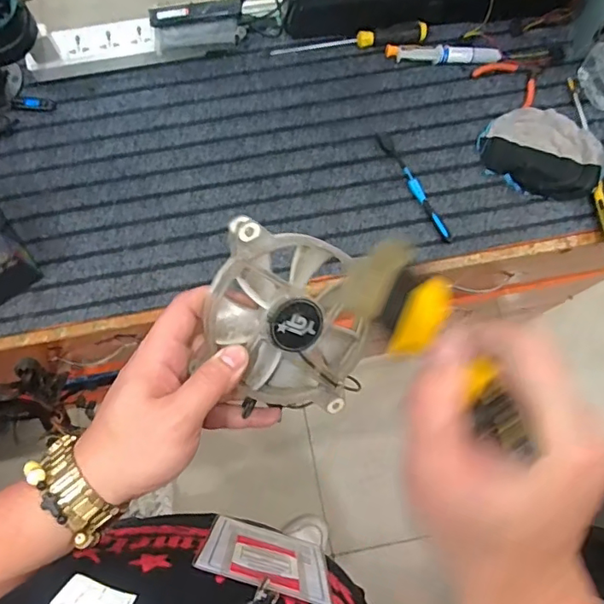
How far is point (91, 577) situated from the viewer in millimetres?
310

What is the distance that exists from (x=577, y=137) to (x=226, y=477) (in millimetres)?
1095

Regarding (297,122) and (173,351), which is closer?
(173,351)

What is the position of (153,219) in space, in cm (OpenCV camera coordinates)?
(-21.2, -11.7, 74.2)

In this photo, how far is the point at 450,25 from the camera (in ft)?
2.753

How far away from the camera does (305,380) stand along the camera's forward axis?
395 millimetres

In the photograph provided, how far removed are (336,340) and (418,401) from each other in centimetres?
16.6

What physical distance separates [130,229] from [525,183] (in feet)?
1.871

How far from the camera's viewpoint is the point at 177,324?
345 millimetres

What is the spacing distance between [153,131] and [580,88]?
2.128 feet

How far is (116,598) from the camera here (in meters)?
0.294

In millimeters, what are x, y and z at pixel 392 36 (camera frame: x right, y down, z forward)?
(137, -404, 819)

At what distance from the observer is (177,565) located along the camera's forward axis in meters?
0.344

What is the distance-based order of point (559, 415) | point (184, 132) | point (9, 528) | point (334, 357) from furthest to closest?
point (184, 132) > point (334, 357) > point (9, 528) > point (559, 415)

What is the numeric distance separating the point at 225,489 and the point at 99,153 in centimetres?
93.9

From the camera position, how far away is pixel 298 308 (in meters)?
0.357

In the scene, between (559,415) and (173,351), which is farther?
(173,351)

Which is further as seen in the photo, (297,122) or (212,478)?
(212,478)

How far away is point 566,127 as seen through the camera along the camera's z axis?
0.796 m

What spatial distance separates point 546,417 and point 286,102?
0.695m

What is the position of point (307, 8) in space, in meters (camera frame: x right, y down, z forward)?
(0.007, -0.427, 0.779)

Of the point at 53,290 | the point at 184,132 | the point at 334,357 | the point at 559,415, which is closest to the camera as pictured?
the point at 559,415

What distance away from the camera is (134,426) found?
311 millimetres
